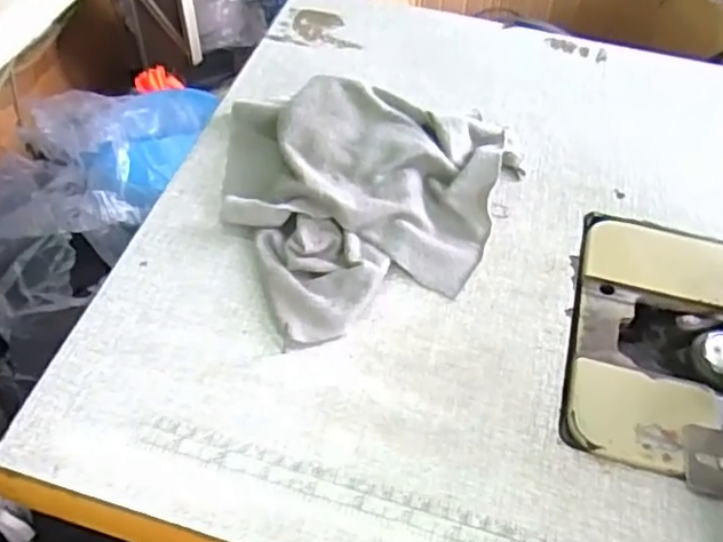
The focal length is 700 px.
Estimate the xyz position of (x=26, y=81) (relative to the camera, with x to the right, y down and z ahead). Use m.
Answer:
(-0.644, -0.365, 1.343)

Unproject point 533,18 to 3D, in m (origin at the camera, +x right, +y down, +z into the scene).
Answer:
(0.292, -0.428, 1.183)

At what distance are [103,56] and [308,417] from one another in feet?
4.17

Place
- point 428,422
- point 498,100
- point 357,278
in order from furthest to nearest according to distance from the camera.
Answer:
1. point 498,100
2. point 357,278
3. point 428,422

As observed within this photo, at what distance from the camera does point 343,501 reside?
35.5 cm

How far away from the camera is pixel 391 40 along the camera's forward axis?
23.37 inches

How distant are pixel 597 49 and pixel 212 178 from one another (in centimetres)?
35.2

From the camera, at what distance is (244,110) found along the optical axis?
0.52 m

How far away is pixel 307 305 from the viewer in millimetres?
417

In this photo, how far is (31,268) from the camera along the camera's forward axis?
2.421 ft

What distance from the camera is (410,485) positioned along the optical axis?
36.1cm

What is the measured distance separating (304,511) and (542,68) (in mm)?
419

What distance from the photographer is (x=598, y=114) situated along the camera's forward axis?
556 millimetres

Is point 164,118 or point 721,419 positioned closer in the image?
point 721,419

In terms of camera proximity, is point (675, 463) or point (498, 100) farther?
point (498, 100)

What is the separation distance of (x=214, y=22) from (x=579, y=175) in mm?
992

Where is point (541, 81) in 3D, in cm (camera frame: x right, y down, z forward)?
(15.0, -15.7, 58.0)

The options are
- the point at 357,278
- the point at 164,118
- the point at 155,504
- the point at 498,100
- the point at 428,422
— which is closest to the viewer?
the point at 155,504

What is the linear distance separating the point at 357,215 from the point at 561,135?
7.42 inches

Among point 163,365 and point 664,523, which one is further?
point 163,365

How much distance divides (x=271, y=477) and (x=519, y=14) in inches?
40.55

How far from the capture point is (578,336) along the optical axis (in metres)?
0.42

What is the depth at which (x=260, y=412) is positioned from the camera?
38.3 cm
